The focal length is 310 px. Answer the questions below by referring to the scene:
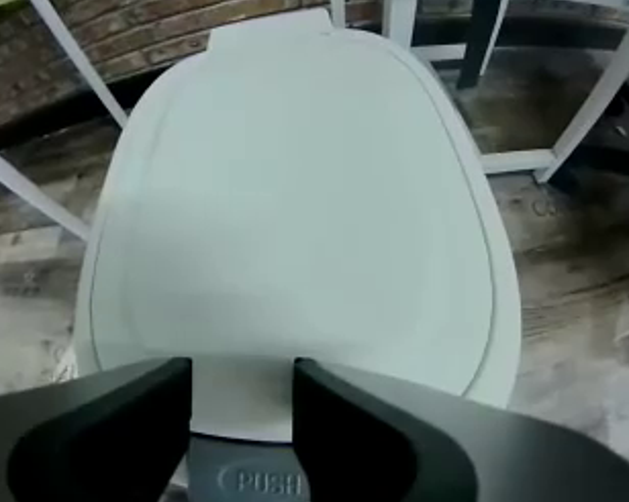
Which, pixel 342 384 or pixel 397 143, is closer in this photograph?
pixel 342 384

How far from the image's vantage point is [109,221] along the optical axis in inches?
4.90

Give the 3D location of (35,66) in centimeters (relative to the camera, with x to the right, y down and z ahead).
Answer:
(-74.0, -49.6, 52.8)

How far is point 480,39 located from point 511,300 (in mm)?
244

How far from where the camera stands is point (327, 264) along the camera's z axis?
0.416 ft

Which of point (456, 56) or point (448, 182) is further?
point (456, 56)

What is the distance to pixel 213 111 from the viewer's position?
146 millimetres

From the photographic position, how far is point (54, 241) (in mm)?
582

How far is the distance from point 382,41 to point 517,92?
2.474ft

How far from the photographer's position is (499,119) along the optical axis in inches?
25.51

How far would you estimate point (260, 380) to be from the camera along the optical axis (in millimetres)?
115

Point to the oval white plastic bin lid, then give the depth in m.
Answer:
[297,213], 0.132 m

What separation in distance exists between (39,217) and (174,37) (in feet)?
1.97

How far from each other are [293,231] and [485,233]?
84mm

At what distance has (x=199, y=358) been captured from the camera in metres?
0.11

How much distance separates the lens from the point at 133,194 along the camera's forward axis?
130mm

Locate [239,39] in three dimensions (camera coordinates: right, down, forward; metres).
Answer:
(-0.052, -0.162, 0.199)
